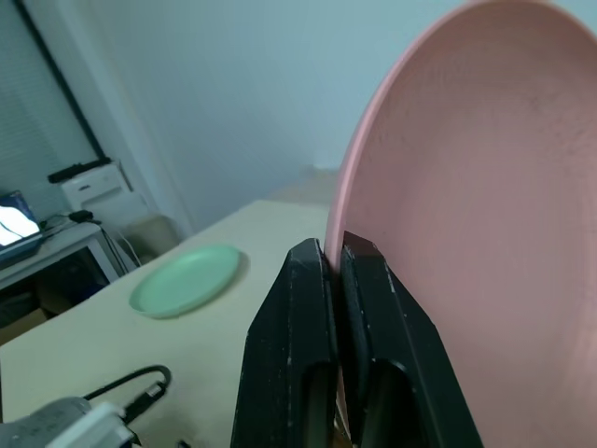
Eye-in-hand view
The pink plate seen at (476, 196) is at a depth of 133 millimetres.
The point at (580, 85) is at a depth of 148 millimetres.
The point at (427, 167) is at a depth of 123 millimetres.
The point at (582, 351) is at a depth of 153 millimetres.
